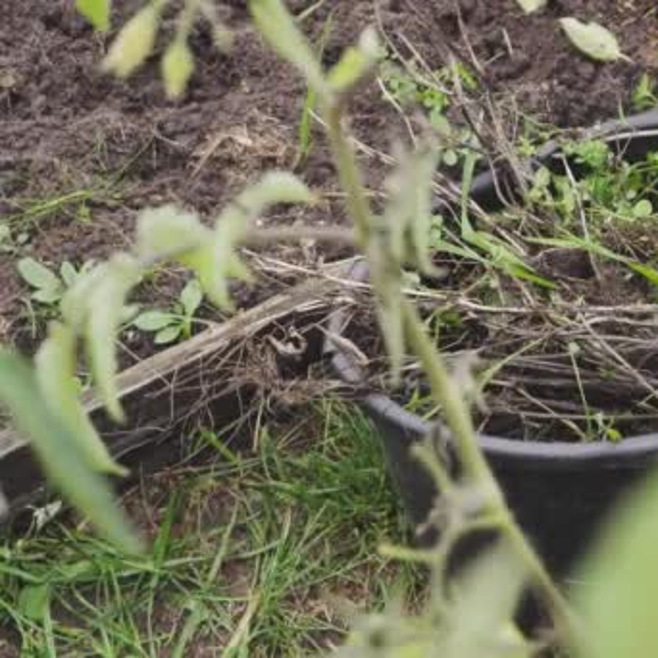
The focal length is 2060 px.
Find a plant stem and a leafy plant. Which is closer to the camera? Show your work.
Plant stem: at (441, 379), depth ≈ 83.6 cm
Leafy plant: at (50, 279), depth ≈ 189.4 cm
Compare the depths: 83.6 < 189.4
Answer: plant stem
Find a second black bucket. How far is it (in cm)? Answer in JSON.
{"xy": [614, 468], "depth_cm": 151.8}
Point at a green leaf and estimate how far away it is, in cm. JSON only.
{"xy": [102, 320], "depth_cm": 85.3}
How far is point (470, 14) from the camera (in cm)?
224.1
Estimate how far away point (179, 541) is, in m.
1.86
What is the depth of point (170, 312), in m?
1.89
